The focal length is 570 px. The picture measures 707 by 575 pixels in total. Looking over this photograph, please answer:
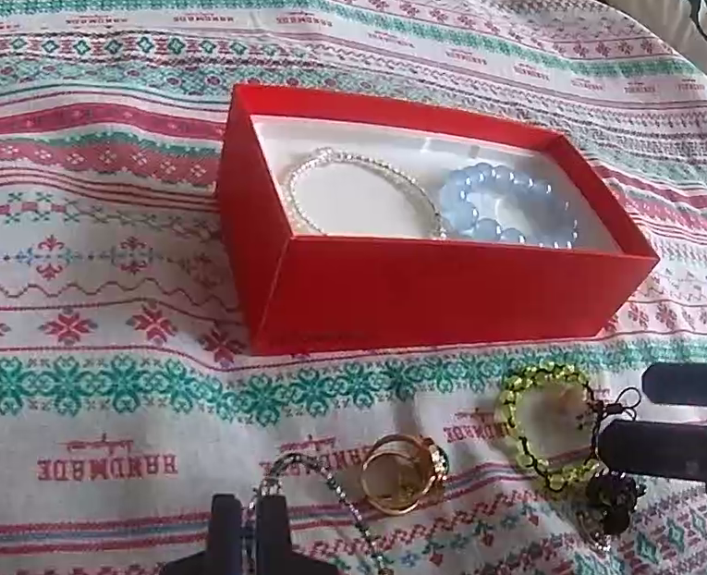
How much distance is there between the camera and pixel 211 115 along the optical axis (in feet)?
0.887

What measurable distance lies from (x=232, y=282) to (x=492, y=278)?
97mm

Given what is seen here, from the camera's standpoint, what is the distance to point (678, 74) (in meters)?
0.500

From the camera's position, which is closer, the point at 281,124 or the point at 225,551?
the point at 225,551

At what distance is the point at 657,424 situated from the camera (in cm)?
17.4

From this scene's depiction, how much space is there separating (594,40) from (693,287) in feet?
0.991

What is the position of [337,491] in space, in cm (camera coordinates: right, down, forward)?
(-0.4, 6.4, 17.2)

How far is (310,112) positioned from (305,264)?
0.092 meters

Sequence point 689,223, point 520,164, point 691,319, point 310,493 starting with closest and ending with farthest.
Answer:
point 310,493 → point 520,164 → point 691,319 → point 689,223

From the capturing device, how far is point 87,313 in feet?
0.554

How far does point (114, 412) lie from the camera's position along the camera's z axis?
148 millimetres

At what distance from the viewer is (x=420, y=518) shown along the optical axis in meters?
0.174

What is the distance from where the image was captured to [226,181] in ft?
0.733

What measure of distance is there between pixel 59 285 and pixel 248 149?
0.264 ft

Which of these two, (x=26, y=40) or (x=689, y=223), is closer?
(x=26, y=40)

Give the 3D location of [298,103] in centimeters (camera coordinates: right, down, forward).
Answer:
(-2.0, -7.6, 22.6)

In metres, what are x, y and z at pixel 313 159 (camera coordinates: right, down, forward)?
(-0.014, -0.051, 0.221)

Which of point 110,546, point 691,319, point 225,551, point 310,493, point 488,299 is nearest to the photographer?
point 225,551

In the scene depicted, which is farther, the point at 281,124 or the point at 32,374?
the point at 281,124

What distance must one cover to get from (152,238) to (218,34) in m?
0.181

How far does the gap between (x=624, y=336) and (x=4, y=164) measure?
0.985ft

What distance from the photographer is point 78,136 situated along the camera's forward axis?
227mm

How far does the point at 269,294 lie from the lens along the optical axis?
175 millimetres
